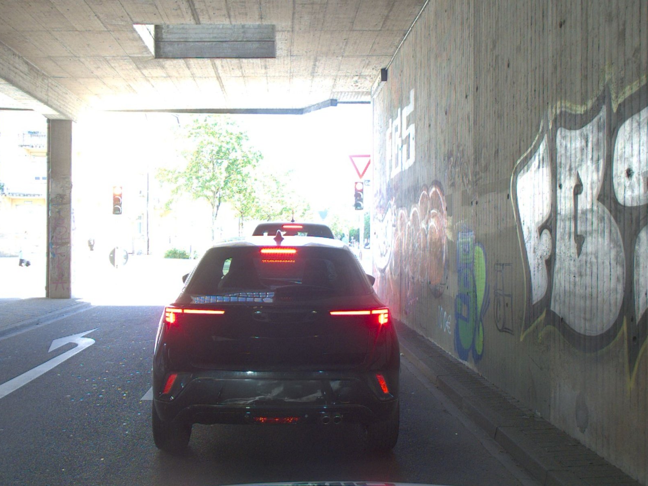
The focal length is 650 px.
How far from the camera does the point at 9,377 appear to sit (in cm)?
707

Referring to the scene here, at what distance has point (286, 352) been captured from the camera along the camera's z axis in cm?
428

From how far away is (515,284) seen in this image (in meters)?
6.28

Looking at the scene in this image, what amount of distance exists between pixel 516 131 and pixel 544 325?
180cm

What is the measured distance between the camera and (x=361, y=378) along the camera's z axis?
4381 millimetres

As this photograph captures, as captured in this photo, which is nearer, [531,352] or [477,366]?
[531,352]

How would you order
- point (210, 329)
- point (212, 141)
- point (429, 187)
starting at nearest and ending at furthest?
point (210, 329) → point (429, 187) → point (212, 141)

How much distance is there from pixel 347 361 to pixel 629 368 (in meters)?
1.82

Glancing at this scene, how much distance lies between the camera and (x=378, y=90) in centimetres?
1444

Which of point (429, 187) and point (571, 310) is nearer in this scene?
point (571, 310)

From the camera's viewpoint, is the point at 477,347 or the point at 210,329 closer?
the point at 210,329

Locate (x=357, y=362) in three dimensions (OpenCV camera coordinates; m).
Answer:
(0.22, 0.78, 4.46)

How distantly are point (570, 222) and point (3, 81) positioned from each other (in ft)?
33.6

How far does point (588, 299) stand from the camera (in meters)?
4.80

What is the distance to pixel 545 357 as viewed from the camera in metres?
5.59

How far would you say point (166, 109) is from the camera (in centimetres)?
1733

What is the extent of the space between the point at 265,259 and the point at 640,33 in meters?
2.84

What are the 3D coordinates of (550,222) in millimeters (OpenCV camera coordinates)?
(1918, -161, 5581)

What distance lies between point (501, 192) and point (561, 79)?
162 cm

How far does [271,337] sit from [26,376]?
4067 millimetres

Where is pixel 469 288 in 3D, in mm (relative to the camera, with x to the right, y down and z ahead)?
(1730, 519, 7821)

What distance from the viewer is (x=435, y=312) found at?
9.53m

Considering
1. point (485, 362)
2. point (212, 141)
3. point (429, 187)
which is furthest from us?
point (212, 141)
